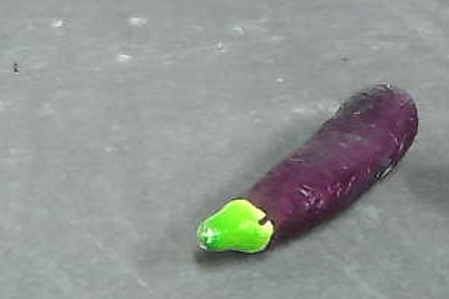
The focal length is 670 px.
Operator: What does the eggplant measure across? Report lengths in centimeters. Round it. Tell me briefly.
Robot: About 3 centimetres across.
